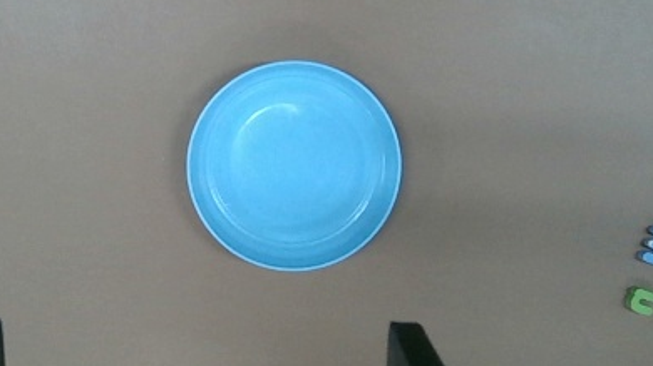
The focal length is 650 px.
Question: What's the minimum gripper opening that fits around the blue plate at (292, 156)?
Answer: 198 millimetres.

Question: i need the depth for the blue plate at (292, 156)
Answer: 627 millimetres.

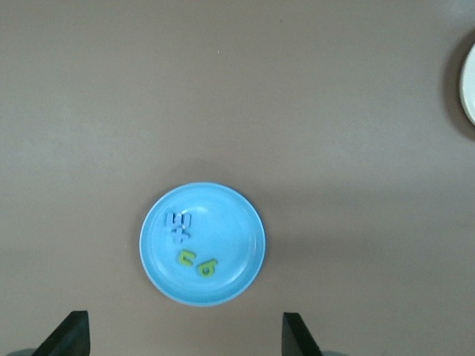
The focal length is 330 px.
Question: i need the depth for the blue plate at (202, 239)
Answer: 543 millimetres.

